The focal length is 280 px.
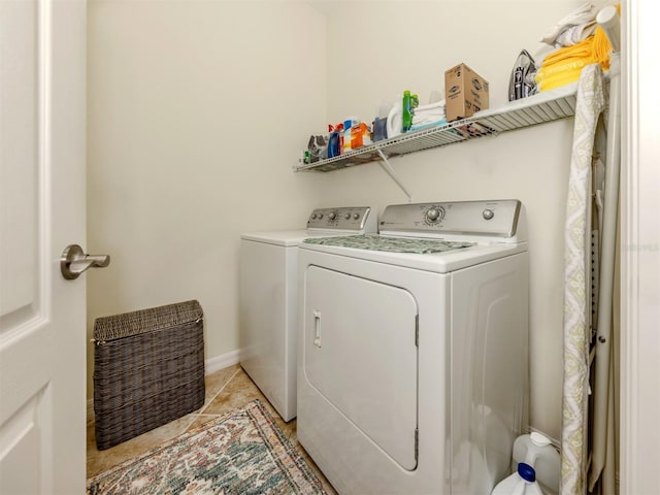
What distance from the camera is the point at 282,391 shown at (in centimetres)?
152

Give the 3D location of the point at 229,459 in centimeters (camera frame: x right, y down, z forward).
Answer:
(-48, 100, 131)

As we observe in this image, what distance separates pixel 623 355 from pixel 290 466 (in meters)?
1.31

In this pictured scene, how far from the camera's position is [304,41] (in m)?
2.41

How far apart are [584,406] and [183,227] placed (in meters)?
2.17

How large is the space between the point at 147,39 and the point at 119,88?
1.22ft

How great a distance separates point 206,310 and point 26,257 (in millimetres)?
1617

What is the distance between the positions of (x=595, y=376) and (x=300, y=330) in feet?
3.73

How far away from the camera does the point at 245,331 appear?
1925mm

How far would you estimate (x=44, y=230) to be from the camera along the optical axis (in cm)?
52

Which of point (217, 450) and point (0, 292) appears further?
point (217, 450)

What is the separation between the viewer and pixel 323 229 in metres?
1.88

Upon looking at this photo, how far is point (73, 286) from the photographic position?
626 millimetres

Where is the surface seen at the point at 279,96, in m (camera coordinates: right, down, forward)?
(-0.41, -1.25, 2.29)

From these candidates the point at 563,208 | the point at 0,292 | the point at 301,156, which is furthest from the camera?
the point at 301,156

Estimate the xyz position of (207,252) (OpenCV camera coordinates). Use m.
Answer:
(-0.87, 0.03, 1.98)

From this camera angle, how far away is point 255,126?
2.16 metres

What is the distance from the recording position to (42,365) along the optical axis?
0.52 metres

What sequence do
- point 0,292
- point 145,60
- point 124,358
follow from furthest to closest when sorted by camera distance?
point 145,60, point 124,358, point 0,292

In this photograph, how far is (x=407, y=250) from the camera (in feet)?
3.03

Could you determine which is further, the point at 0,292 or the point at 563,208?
the point at 563,208

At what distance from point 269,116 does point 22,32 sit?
1905 mm
